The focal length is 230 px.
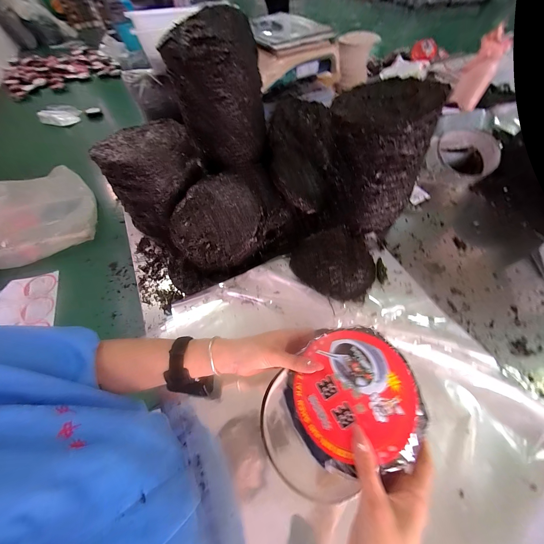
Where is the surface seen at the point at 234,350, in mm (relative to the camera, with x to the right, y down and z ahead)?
(-52, 110, 324)

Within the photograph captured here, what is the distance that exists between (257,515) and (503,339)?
661 millimetres

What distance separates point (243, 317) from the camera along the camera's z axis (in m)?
0.488

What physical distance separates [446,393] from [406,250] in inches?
12.91

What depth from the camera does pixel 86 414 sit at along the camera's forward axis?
0.230 m

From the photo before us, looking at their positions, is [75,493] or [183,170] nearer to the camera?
[75,493]

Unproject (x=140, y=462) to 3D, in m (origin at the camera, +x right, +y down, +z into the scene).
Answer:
(-0.133, 0.192, 0.233)

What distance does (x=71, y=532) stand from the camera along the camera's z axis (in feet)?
0.536

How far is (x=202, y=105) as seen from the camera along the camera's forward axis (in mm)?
523

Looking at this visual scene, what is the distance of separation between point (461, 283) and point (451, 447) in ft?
1.102

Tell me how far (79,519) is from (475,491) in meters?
0.499

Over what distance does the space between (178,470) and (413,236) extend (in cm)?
68.1

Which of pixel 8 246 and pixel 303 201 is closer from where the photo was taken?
pixel 303 201

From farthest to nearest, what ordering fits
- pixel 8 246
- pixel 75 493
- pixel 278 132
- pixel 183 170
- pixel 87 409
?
pixel 8 246 → pixel 278 132 → pixel 183 170 → pixel 87 409 → pixel 75 493

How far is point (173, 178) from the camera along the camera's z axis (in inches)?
21.03

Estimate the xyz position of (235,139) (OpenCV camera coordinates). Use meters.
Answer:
(-0.090, -0.330, 0.577)

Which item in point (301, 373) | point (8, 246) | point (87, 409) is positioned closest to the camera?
point (87, 409)

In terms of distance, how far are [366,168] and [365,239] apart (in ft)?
0.606

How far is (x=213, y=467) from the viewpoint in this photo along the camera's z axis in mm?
432

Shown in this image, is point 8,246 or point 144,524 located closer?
point 144,524

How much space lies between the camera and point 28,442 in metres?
0.178

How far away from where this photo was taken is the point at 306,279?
505mm

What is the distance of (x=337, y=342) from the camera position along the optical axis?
315mm
